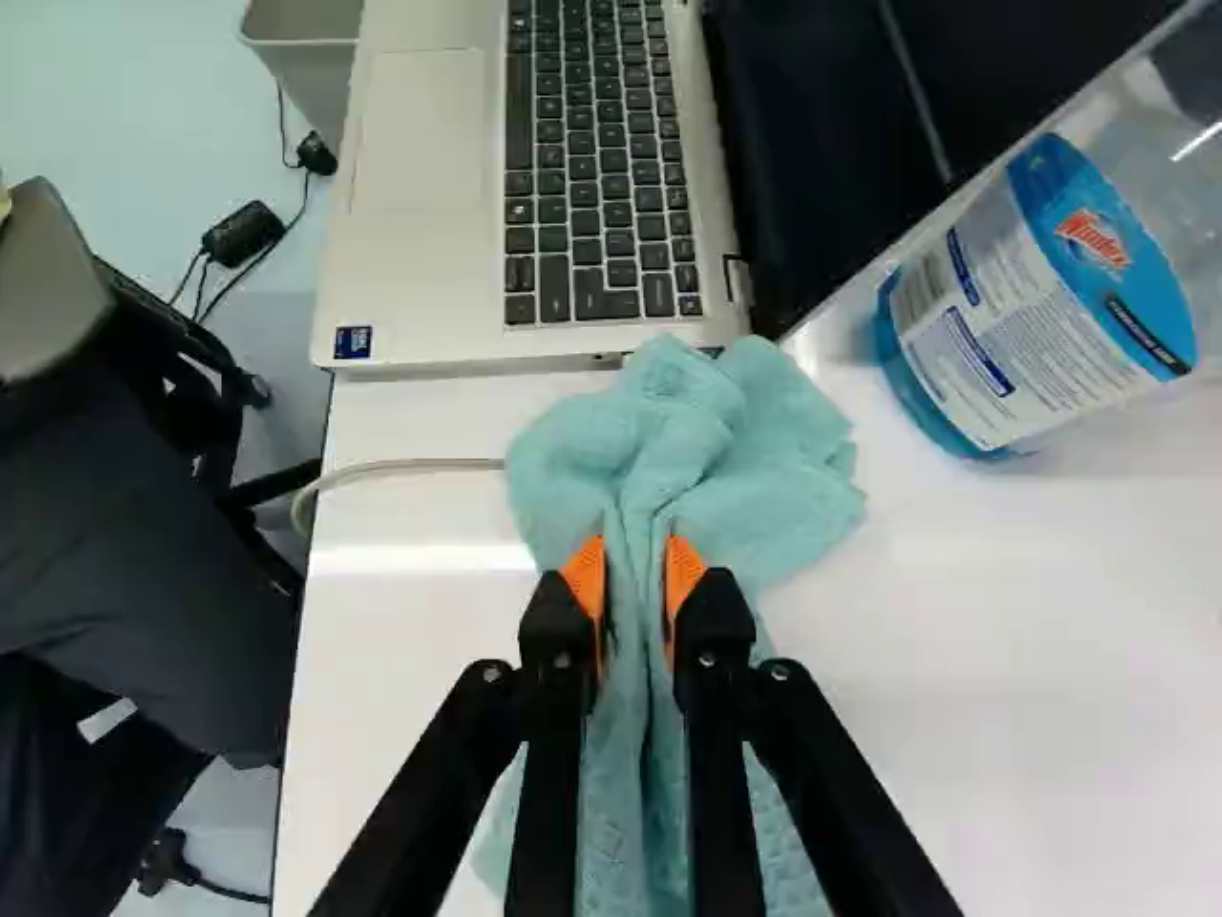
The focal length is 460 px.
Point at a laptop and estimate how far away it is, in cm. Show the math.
Pixel: (531, 199)
Edge pixels: (333, 187), (726, 187)
Span in pixels = 726 - 333 = 393 px
Physical span ~ 22.1 cm
Depth = focal length * physical span / span in pixels = 460 * 22.1 / 393 = 25.9 cm
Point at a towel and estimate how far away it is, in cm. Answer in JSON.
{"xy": [722, 453], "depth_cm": 20.0}
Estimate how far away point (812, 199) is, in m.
0.204
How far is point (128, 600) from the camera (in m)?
0.362
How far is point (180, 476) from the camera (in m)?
0.437
